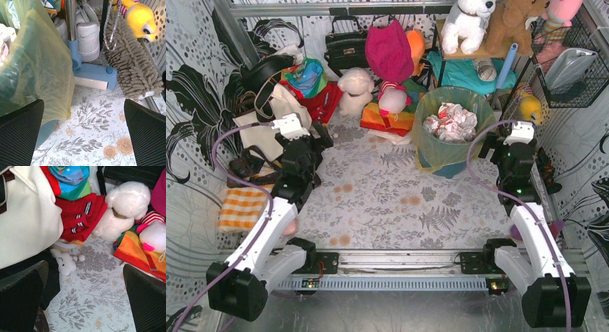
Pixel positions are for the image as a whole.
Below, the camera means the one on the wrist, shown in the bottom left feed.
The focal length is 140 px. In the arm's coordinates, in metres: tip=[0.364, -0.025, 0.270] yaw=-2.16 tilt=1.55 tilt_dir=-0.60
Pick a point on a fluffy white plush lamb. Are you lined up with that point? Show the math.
Fluffy white plush lamb: at (128, 203)
Going straight down, the gripper lands at: (61, 315)
Error right in the picture ~ 0.143 m
Error up in the picture ~ 0.274 m
Picture right, in the arm's axes = (cos(yaw), sin(yaw)) = (cos(-2.16), sin(-2.16)) = (-0.556, -0.831)
Picture up, in the arm's axes = (-sin(yaw), cos(yaw)) = (0.831, -0.556)
Move = error right * picture right + error up * picture up = 0.143 * (-0.556, -0.831) + 0.274 * (0.831, -0.556) = (0.148, -0.271) m
Target = tip + move = (0.364, -0.025) + (0.148, -0.271) = (0.512, -0.296) m
Distance to move = sqrt(0.148**2 + (-0.271)**2) = 0.309 m
Lined up (within 0.02 m)? 0.309 >= 0.02, so no
